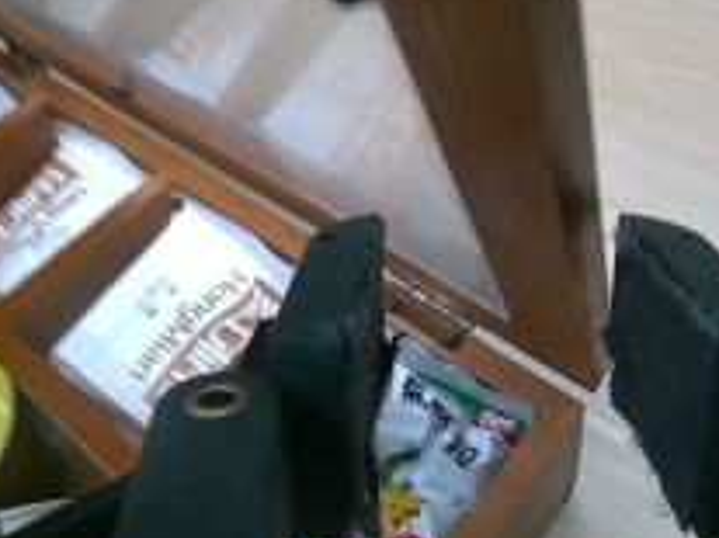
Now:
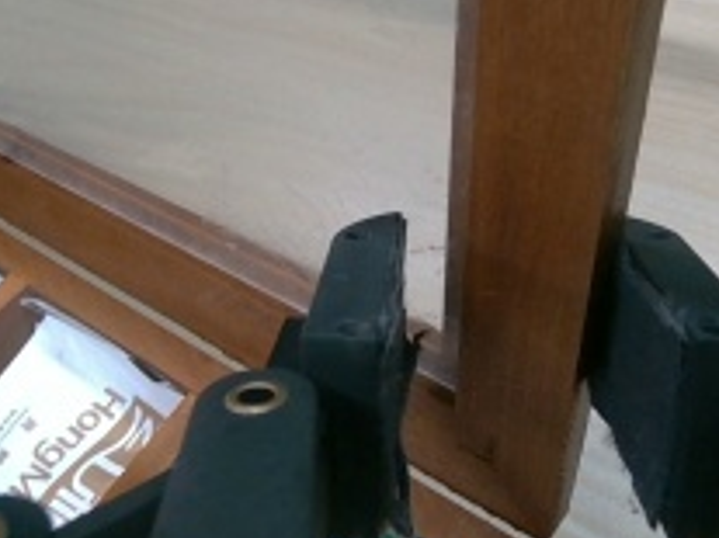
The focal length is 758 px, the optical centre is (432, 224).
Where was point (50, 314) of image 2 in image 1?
[190, 205]
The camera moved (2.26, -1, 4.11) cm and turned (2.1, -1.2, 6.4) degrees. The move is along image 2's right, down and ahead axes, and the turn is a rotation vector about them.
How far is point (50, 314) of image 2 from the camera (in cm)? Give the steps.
Match in image 1: (190, 205)
Lens distortion: small
With the camera's turn undone = (190, 205) rotated by (-2.1, 1.2, -6.4) degrees = (208, 259)
Shift in x = 208 - 50 = 158 px
Pixels from centre = 208 - 432 = -224 px
Depth = (focal length · move right - pixels from centre · move ahead) / shift = (758 · 2.26 - (-224) · 4.11) / 158 = (1713.08 - (-920.64)) / 158 = 2633.72 / 158 = 16.7 cm
